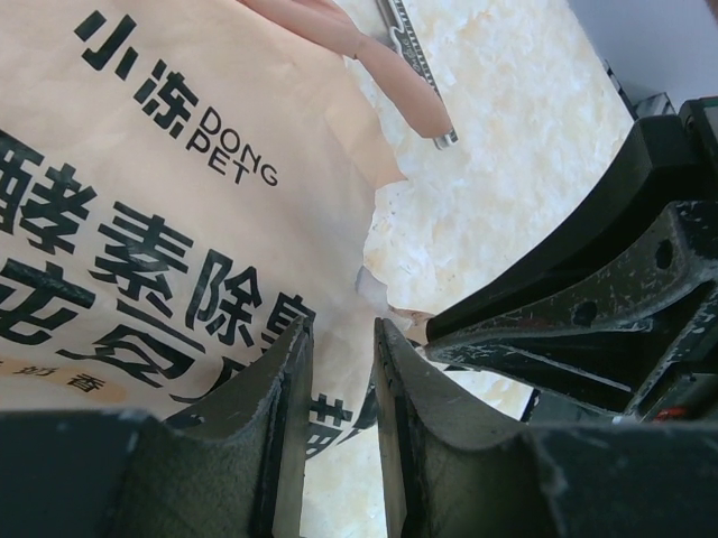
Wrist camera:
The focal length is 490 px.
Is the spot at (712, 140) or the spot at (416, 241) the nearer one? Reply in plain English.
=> Should be the spot at (712, 140).
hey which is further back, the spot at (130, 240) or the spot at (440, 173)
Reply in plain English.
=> The spot at (440, 173) is further away.
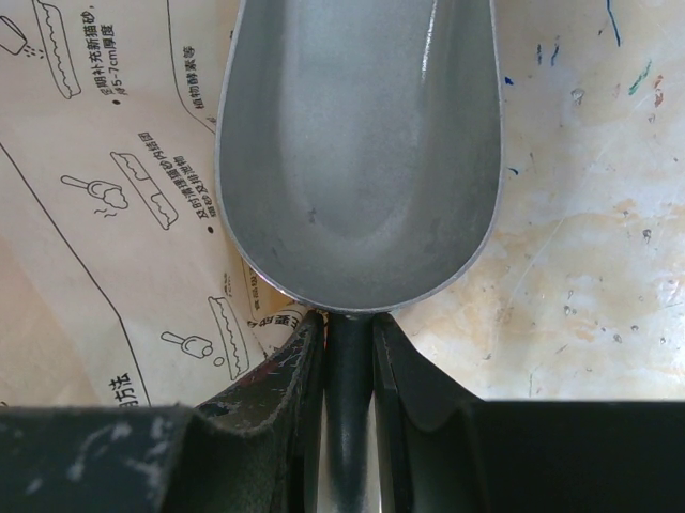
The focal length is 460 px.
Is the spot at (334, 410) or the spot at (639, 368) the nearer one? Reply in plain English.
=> Should be the spot at (334, 410).
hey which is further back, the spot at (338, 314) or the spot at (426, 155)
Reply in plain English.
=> The spot at (426, 155) is further away.
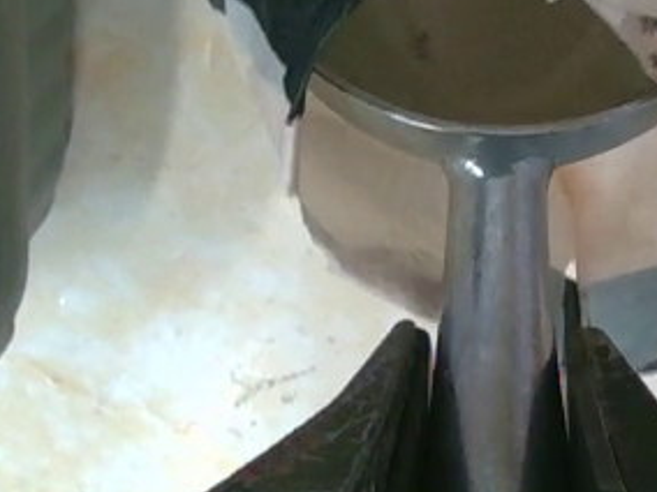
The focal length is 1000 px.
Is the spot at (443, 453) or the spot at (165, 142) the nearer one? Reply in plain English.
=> Should be the spot at (443, 453).
